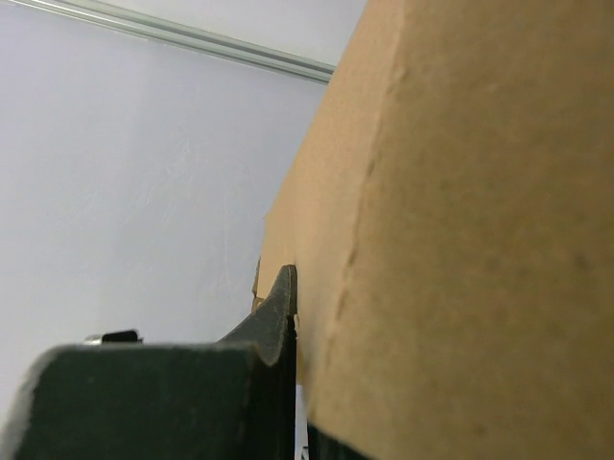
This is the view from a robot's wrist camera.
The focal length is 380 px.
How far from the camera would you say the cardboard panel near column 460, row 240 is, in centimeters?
5.3 centimeters or so.

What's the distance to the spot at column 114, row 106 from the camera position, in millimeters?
Roughly 673 millimeters.

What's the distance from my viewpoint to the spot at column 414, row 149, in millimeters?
About 56 millimeters from the camera.

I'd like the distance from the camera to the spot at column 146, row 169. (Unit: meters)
About 0.675 meters from the camera.

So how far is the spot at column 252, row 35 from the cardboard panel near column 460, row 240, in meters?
Roughly 0.735 meters.

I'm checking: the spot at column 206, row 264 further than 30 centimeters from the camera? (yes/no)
Yes

